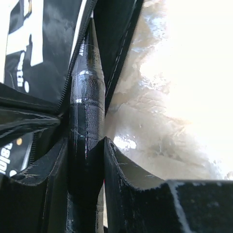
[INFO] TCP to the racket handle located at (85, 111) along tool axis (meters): 0.006
